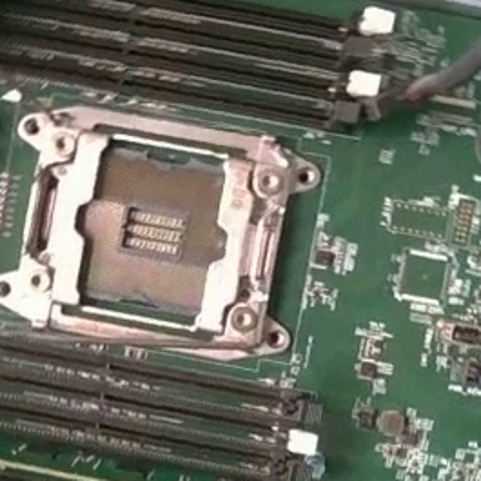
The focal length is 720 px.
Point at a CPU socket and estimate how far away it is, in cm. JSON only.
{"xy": [153, 215], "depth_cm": 24.1}
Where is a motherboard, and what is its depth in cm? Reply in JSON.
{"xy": [88, 258], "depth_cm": 24.1}
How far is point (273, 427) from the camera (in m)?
0.238
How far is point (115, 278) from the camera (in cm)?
24.1
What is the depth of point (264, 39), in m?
0.239
